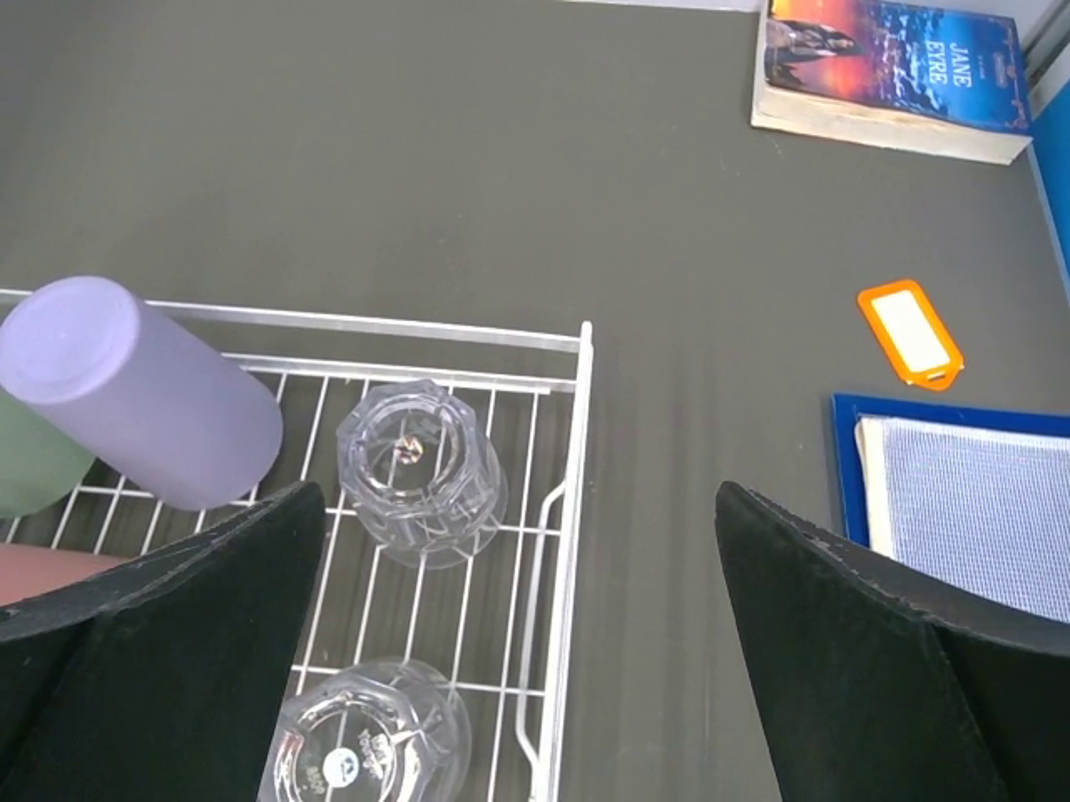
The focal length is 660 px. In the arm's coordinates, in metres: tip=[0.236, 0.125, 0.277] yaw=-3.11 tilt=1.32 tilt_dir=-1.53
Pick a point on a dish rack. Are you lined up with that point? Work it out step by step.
Dish rack: at (489, 619)
Going straight down, the gripper lands at: (532, 632)
Offset right in the picture ≈ -0.026 m
Offset up in the picture ≈ 0.008 m
Picture right, in the arm's axes = (cos(yaw), sin(yaw)) = (cos(-3.11), sin(-3.11)) = (-1.000, -0.032)
Picture up, in the arm's axes = (-sin(yaw), cos(yaw)) = (0.032, -1.000)
Move = offset right * picture right + offset up * picture up = -0.026 * (-1.000, -0.032) + 0.008 * (0.032, -1.000) = (0.026, -0.007) m
Goal = tip + move = (0.236, 0.125) + (0.026, -0.007) = (0.262, 0.118) m
Length of the move = sqrt(0.026^2 + (-0.007)^2) = 0.027 m
Lined up (within 0.02 m)? 0.027 >= 0.02, so no
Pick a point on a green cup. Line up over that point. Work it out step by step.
Green cup: at (42, 463)
Going straight down, the gripper lands at: (532, 632)
Offset right in the picture ≈ -0.281 m
Offset up in the picture ≈ 0.085 m
Picture right, in the arm's axes = (cos(yaw), sin(yaw)) = (cos(-3.11), sin(-3.11)) = (-1.000, -0.032)
Picture up, in the arm's axes = (-sin(yaw), cos(yaw)) = (0.032, -1.000)
Move = offset right * picture right + offset up * picture up = -0.281 * (-1.000, -0.032) + 0.085 * (0.032, -1.000) = (0.284, -0.076) m
Goal = tip + move = (0.236, 0.125) + (0.284, -0.076) = (0.520, 0.049) m
Length of the move = sqrt(0.284^2 + (-0.076)^2) = 0.294 m
Lined up to begin with (within 0.02 m)? 0.294 >= 0.02, so no
